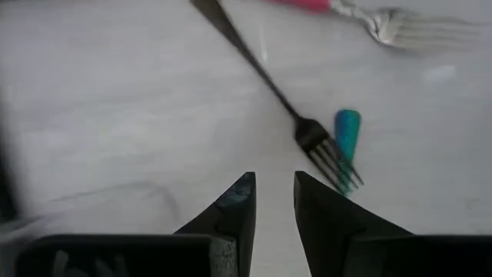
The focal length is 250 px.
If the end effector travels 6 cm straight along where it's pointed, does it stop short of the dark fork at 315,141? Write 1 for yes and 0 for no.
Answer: 1
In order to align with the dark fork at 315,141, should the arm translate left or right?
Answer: Right.
